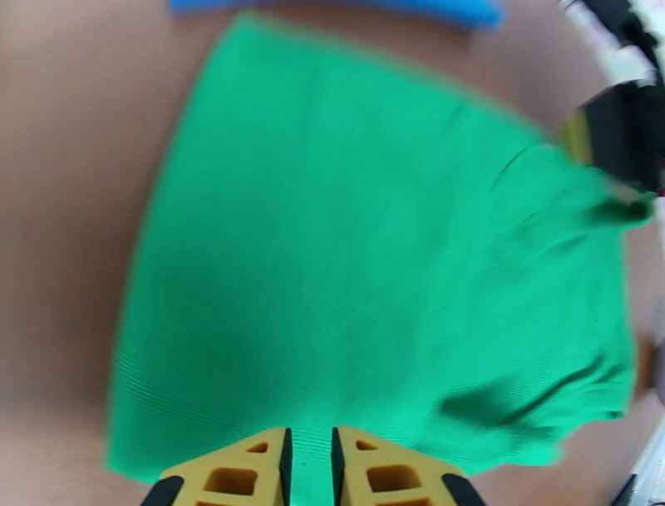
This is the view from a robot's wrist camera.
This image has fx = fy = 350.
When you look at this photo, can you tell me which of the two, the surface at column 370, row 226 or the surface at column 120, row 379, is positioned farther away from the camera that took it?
the surface at column 370, row 226
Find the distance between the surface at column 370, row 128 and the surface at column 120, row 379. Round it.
about 6 inches
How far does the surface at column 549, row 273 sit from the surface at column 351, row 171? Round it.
about 5 inches
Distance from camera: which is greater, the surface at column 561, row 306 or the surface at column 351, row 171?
the surface at column 561, row 306
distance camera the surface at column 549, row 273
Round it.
about 7 inches
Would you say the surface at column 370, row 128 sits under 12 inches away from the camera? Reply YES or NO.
YES
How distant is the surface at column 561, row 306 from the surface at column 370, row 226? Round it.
about 6 inches
